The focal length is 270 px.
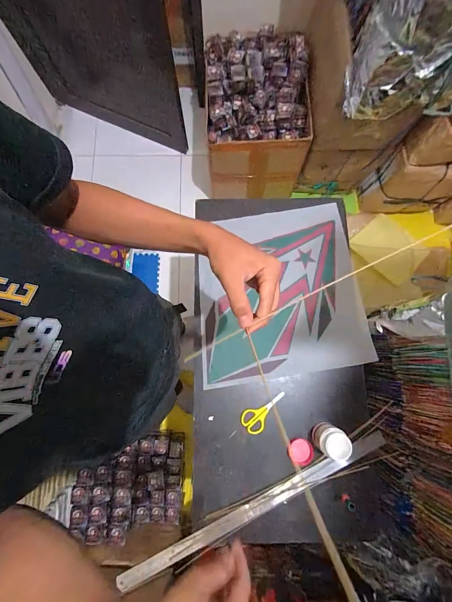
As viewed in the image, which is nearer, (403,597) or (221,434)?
(221,434)

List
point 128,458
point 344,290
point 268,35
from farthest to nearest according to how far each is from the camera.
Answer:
point 268,35
point 128,458
point 344,290

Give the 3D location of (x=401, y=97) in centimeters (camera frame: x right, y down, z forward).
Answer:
(52.4, -60.8, 81.7)

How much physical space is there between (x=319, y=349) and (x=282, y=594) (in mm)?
582

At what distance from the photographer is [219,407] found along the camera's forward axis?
2.059 ft

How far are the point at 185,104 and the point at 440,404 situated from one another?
6.699 feet

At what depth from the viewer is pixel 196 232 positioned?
1.157 ft

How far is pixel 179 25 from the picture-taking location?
137.9 cm

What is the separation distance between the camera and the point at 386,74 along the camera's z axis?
75.0 cm

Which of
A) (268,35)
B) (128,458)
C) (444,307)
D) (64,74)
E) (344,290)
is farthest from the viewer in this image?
(64,74)

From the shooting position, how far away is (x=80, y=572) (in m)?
0.29

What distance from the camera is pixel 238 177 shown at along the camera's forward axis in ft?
4.41

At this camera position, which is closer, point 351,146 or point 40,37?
point 351,146

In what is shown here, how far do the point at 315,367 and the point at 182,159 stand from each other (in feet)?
4.94

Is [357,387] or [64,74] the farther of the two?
[64,74]

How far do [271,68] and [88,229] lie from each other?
49.08 inches

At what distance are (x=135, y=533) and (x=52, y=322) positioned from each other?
48.08 inches

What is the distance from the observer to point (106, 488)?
994mm

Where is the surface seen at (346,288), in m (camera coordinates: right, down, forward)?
(0.286, -0.029, 0.651)

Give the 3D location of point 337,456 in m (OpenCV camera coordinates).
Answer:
(0.220, 0.307, 0.539)

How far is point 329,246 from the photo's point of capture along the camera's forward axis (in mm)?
695

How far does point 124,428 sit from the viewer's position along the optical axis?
0.41m

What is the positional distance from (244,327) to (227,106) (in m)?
1.23
